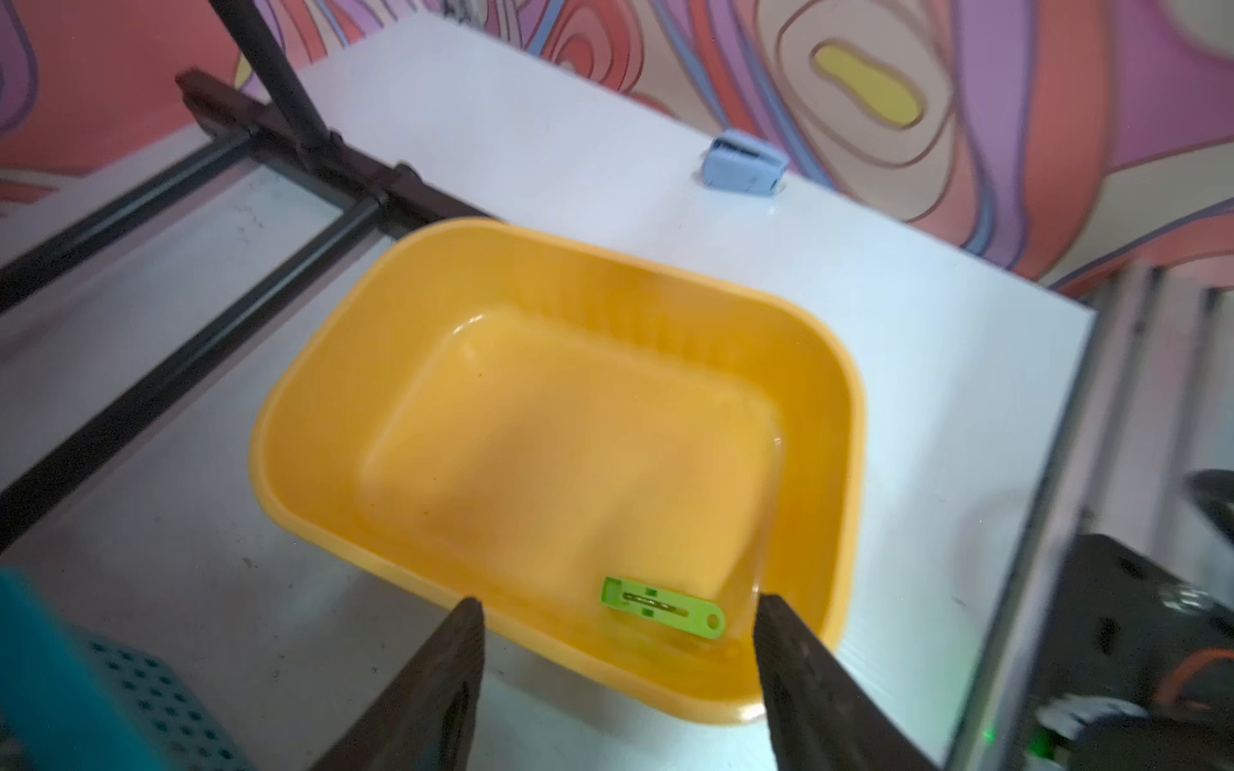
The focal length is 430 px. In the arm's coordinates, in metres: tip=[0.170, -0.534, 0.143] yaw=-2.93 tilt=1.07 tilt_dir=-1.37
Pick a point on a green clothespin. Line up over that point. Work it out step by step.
Green clothespin: at (662, 607)
Spot straight below the gripper: (618, 648)
Error right in the image ≈ 0.018 m
Error up in the image ≈ 0.018 m
Image right, in the arm's axes = (cos(yaw), sin(yaw)) = (cos(-2.93), sin(-2.93)) = (-0.978, -0.210)
Image up, in the arm's axes = (-sin(yaw), cos(yaw)) = (0.210, -0.978)
Move = error right × image right + error up × image up = 0.018 × (-0.978, -0.210) + 0.018 × (0.210, -0.978) = (-0.014, -0.021) m
Target = tip + move = (0.170, -0.534) + (-0.014, -0.021) = (0.156, -0.555) m
Length of the move = √((-0.014)² + (-0.021)²) = 0.025 m
Lined up already (within 0.02 m)? 0.025 ≥ 0.02, so no
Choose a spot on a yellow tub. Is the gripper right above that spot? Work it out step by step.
Yellow tub: at (313, 427)
Spot straight below the gripper: (618, 648)
Error right in the image ≈ -0.140 m
Error up in the image ≈ 0.084 m
Image right, in the arm's axes = (cos(yaw), sin(yaw)) = (cos(-2.93), sin(-2.93)) = (-0.978, -0.210)
Image up, in the arm's axes = (-sin(yaw), cos(yaw)) = (0.210, -0.978)
Move = error right × image right + error up × image up = -0.140 × (-0.978, -0.210) + 0.084 × (0.210, -0.978) = (0.155, -0.053) m
Target = tip + move = (0.170, -0.534) + (0.155, -0.053) = (0.325, -0.587) m
Length of the move = √(0.155² + (-0.053)²) = 0.164 m
Lined up (within 0.02 m)? 0.164 ≥ 0.02, so no
